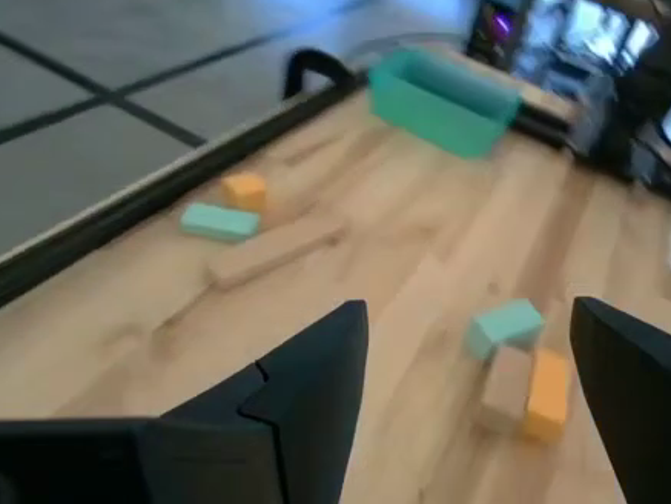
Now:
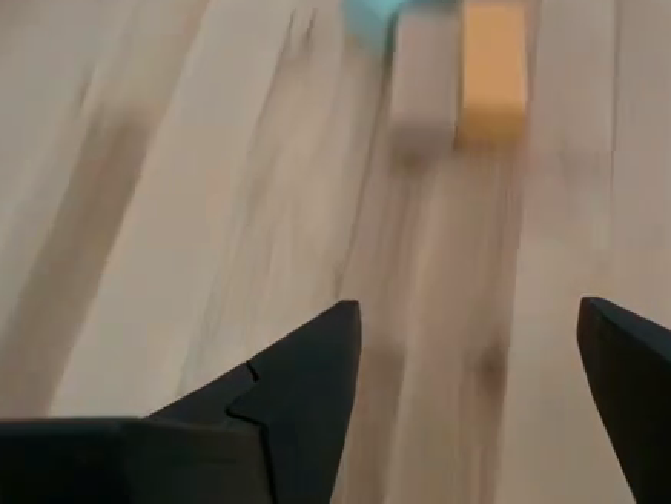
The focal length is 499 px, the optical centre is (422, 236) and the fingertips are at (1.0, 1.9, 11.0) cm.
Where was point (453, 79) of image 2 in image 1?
[524, 390]
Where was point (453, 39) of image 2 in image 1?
[528, 368]
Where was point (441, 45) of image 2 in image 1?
[521, 369]
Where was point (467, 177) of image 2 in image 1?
[518, 456]
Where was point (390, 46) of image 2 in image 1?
[489, 362]
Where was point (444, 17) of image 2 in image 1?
[524, 354]
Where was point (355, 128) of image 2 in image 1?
[456, 401]
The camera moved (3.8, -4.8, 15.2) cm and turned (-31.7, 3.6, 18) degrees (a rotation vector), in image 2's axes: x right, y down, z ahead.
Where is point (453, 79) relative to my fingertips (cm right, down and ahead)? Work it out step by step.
Same point in image 1: (524, 390)
Lens distortion: small
With the camera's turn undone = (524, 390) rotated by (31.7, -3.6, -18) degrees = (490, 77)
Disparity in x = 490 - 453 = 37 px
Pixels from centre = 490 - 422 = 68 px
Depth = (focal length * move right - pixels from centre * move ahead) / disparity = (499 * 3.8 - 68 * 15.2) / 37 = (1896.2 - 1033.6) / 37 = 862.6 / 37 = 23.3 cm
Right of the camera = (x - centre x) * depth / focal length = (453 - 422) * 23.3 / 499 = 1.4 cm
Down from the camera = (y - centre y) * depth / focal length = (79 - 236) * 23.3 / 499 = -7.3 cm
Offset = (right, down, depth) - fingertips = (1.4, -7.3, 23.3) - (1.0, 1.9, 11.0) = (0.4, -9.2, 12.3) cm
Between the fingers? no
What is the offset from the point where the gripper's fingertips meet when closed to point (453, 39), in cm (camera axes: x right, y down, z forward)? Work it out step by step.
Same point in image 1: (528, 368)
Lens distortion: small
With the camera's turn undone = (528, 368) rotated by (31.7, -3.6, -18) degrees = (489, 53)
Disparity in x = 489 - 453 = 36 px
Pixels from centre = 489 - 422 = 67 px
Depth = (focal length * move right - pixels from centre * move ahead) / disparity = (499 * 3.8 - 67 * 15.2) / 36 = (1896.2 - 1018.4) / 36 = 877.8 / 36 = 24.4 cm
Right of the camera = (x - centre x) * depth / focal length = (453 - 422) * 24.4 / 499 = 1.5 cm
Down from the camera = (y - centre y) * depth / focal length = (39 - 236) * 24.4 / 499 = -9.6 cm
Offset = (right, down, depth) - fingertips = (1.5, -9.6, 24.4) - (1.0, 1.9, 11.0) = (0.5, -11.5, 13.4) cm
Between the fingers? no
